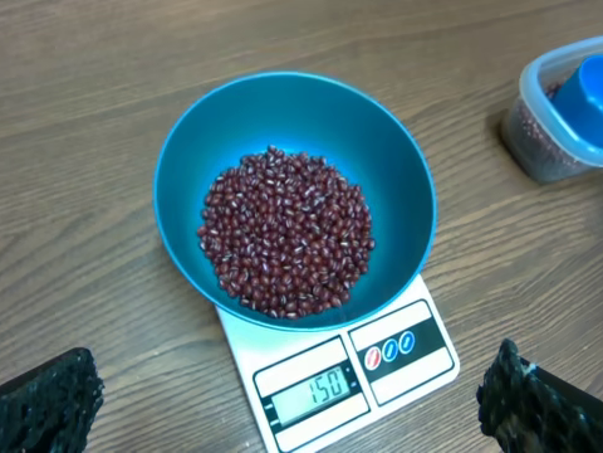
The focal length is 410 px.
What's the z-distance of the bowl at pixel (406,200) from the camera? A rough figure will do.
27 cm
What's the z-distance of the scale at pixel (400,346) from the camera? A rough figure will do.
30 cm
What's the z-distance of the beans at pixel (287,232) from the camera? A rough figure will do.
27 cm
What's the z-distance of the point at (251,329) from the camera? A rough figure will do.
28 cm
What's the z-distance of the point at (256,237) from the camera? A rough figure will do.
27 cm
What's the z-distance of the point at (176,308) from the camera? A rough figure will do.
30 cm
